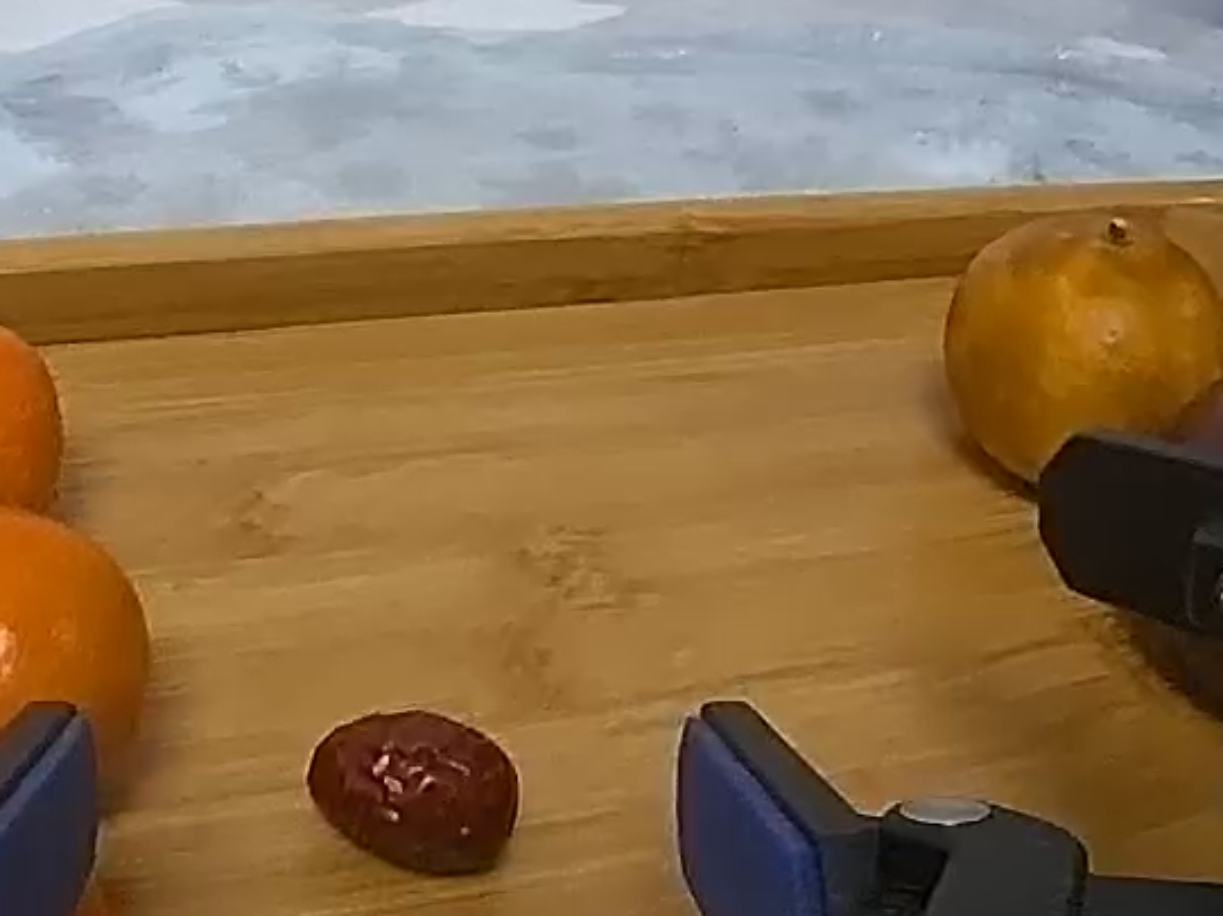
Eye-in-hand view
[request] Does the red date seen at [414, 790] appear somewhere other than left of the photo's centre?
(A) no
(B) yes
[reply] A
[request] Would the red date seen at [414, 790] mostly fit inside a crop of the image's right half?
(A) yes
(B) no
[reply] B
